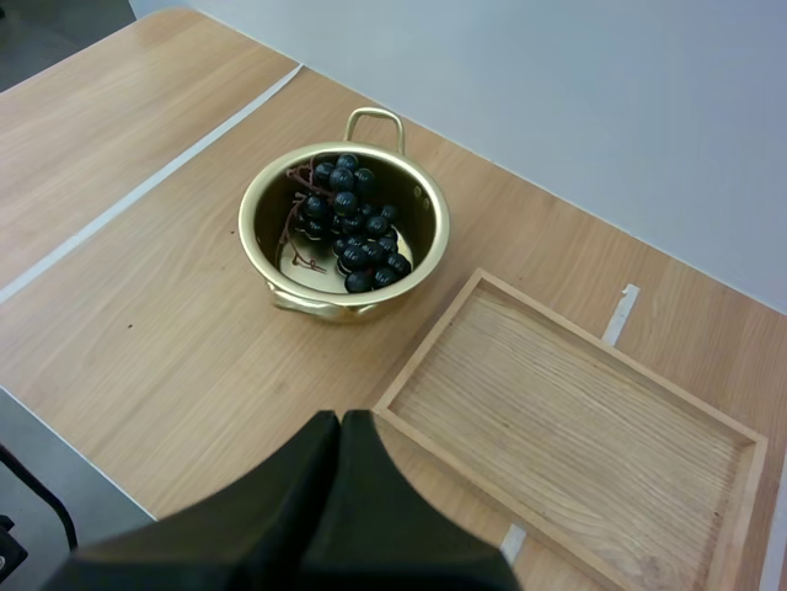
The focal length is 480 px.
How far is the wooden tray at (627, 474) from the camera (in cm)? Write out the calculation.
Actual span: about 26.0 cm
Edges: (415, 352), (742, 546)
Span in the image = sqrt((742 - 415)^2 + (546 - 352)^2) = 380 px
Distance = focal length * actual span / span in the image = 480 * 26.0 / 380 = 32.8 cm
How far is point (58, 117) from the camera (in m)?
0.50
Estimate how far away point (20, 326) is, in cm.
38.3
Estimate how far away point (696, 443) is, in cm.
37.0
